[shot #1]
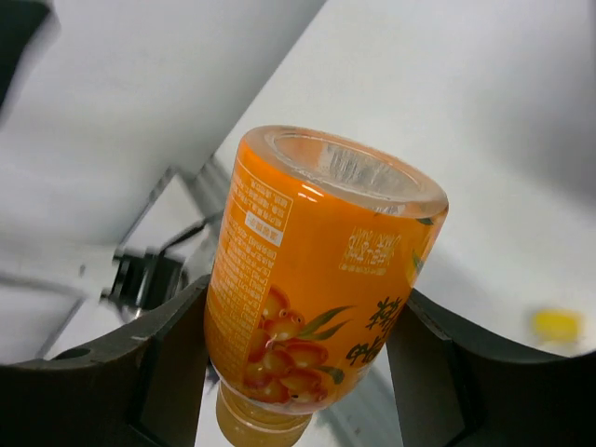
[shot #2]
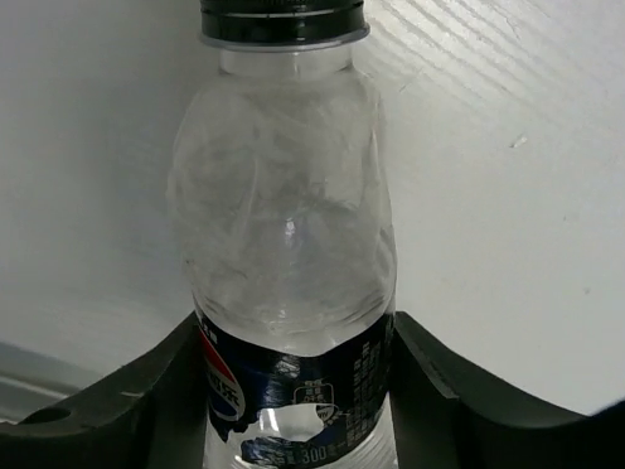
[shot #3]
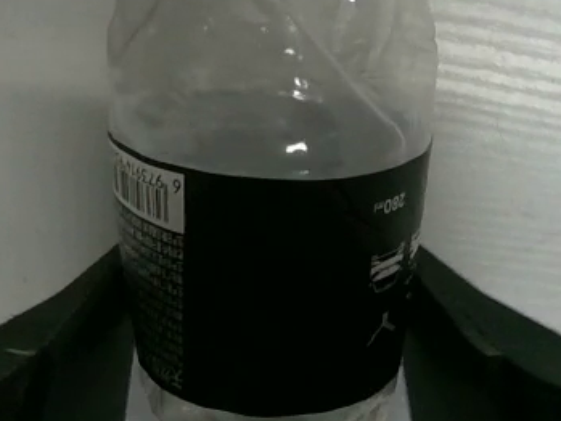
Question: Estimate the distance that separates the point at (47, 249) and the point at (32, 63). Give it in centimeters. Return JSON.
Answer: {"estimate_cm": 4.8}

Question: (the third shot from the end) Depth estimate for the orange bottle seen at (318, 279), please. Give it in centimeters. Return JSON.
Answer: {"estimate_cm": 9.0}

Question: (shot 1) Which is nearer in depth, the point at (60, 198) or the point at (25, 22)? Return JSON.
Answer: {"estimate": "point at (25, 22)"}

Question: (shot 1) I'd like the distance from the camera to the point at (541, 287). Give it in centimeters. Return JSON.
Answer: {"estimate_cm": 31.5}

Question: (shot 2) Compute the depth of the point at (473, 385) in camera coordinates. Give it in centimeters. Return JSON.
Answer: {"estimate_cm": 8.7}

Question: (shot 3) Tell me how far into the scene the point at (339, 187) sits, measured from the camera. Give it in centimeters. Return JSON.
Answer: {"estimate_cm": 9.6}

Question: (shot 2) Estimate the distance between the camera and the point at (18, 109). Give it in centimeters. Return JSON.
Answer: {"estimate_cm": 14.2}

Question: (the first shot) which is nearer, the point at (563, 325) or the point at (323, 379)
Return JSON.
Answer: {"estimate": "point at (323, 379)"}

